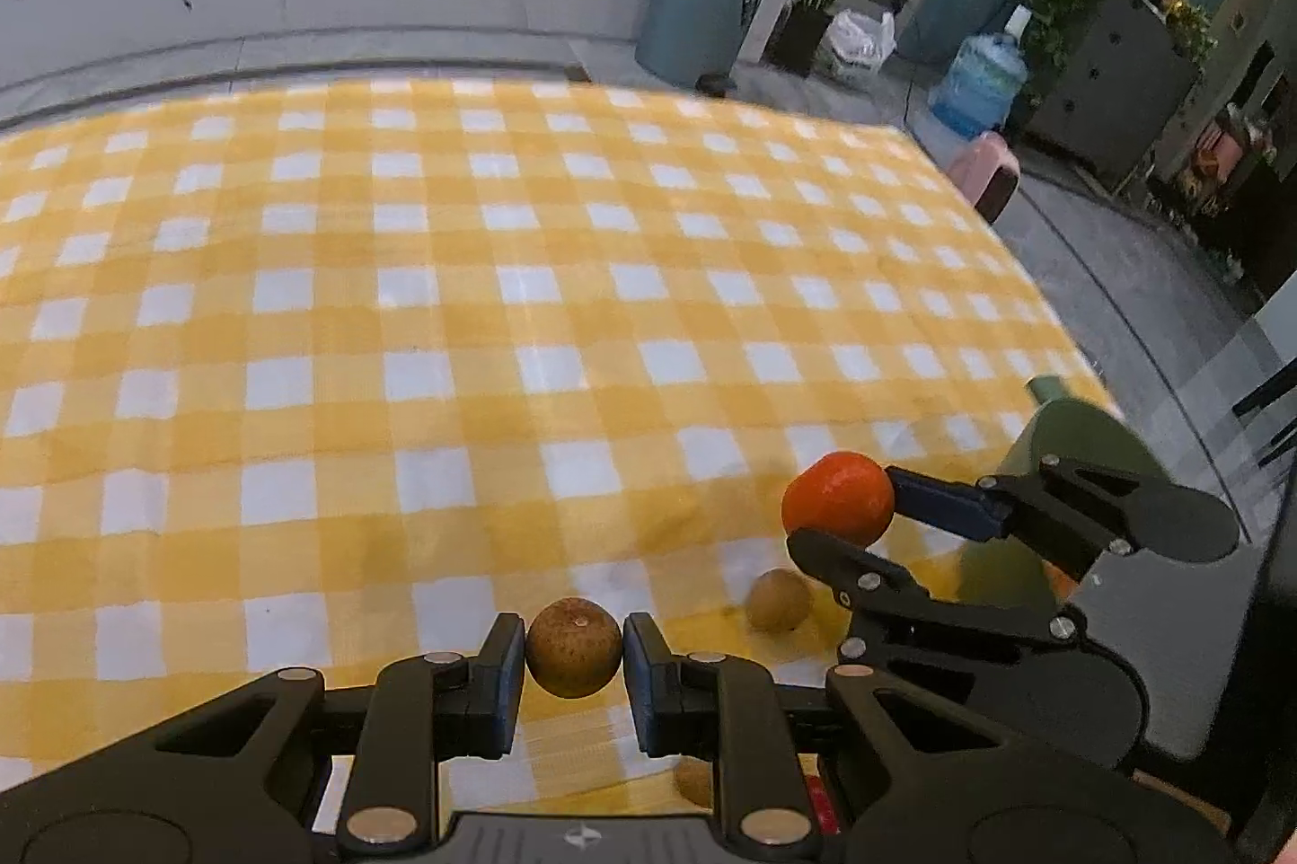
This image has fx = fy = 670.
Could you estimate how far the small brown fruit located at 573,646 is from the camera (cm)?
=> About 14.5 cm
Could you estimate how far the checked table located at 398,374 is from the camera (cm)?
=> About 28.9 cm
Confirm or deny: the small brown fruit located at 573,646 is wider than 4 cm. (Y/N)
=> N
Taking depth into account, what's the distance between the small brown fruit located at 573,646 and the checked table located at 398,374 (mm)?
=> About 183 mm
